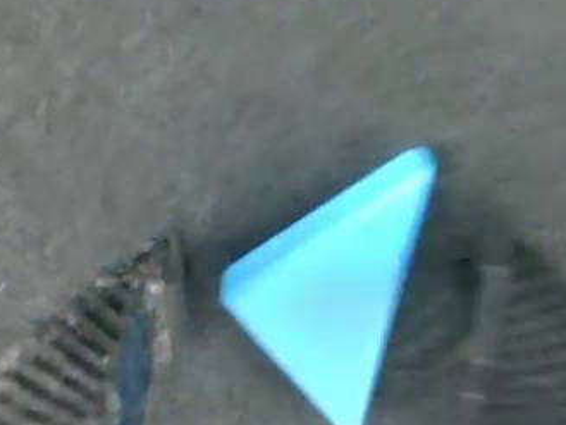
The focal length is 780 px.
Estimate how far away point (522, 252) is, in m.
0.115
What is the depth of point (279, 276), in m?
0.105
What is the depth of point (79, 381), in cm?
9.4
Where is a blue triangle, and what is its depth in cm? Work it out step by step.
Position in the image: (315, 291)
Edges: (249, 254), (397, 298)
Apparent size = √((397 - 249)² + (298 - 254)²) = 154 px
True size ≈ 2.1 cm
Depth = focal length · true size / apparent size = 780 · 2.1 / 154 = 10.6 cm
